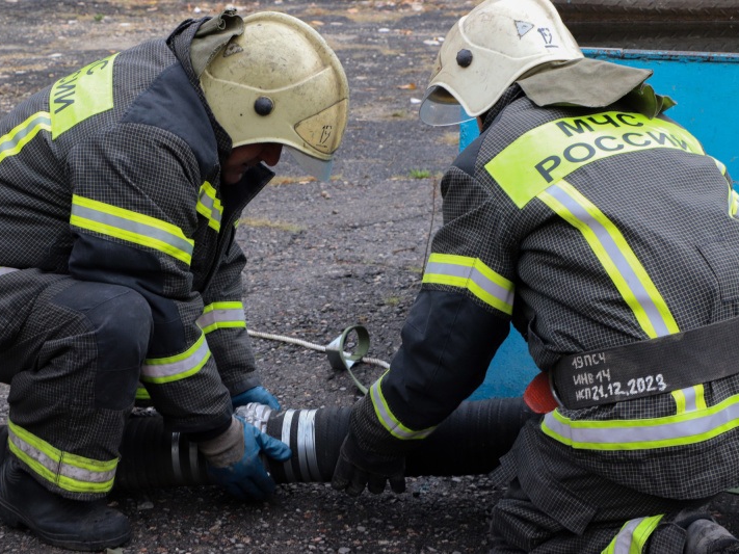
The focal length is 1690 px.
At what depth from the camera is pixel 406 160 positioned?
12256mm

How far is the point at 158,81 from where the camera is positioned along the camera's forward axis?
4.54 m

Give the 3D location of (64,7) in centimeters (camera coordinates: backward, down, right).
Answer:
(-2364, -376, -425)

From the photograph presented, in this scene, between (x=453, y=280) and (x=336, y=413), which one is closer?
(x=453, y=280)

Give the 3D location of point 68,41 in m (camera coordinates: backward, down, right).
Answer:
(-20.04, -2.79, -3.57)

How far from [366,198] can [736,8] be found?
16.4 ft

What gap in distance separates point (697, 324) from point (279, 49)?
1772 mm

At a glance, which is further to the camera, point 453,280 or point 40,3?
point 40,3

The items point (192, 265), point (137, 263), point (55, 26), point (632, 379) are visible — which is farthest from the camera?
point (55, 26)

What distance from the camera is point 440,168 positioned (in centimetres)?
1171

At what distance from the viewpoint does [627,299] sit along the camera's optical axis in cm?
355

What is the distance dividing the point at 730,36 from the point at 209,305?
2.22 metres

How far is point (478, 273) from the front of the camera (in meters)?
3.90

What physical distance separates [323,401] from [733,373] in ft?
9.55

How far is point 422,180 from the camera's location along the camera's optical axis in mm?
11356

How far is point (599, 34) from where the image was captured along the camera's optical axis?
639 centimetres

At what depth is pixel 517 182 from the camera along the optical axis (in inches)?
149

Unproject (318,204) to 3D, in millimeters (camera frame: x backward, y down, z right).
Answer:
(-10613, -457, -320)

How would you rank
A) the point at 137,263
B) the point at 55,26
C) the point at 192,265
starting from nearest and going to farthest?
1. the point at 137,263
2. the point at 192,265
3. the point at 55,26

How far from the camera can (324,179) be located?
5.36 m

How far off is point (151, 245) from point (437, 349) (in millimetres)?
825

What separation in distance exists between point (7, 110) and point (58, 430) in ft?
33.4

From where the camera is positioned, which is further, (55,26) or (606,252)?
(55,26)
